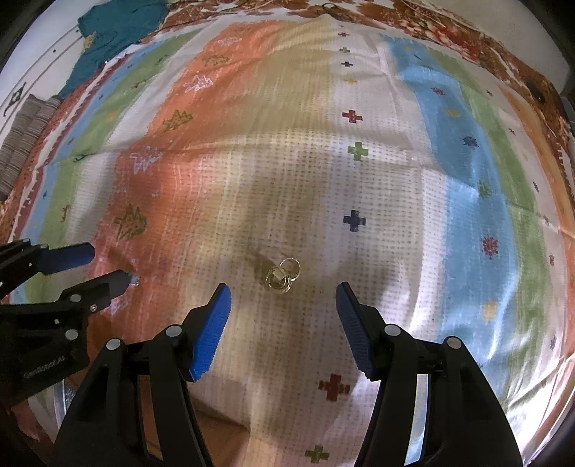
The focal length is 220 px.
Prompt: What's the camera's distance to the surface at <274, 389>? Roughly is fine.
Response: ~12 centimeters

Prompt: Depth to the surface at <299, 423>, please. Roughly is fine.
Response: ~11 centimeters

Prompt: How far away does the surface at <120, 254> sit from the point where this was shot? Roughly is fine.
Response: ~15 centimeters

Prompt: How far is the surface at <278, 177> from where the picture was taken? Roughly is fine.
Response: ~17 centimeters

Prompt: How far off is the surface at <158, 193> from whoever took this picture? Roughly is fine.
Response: ~17 centimeters

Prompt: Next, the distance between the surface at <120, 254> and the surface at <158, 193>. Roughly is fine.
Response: ~7 centimeters

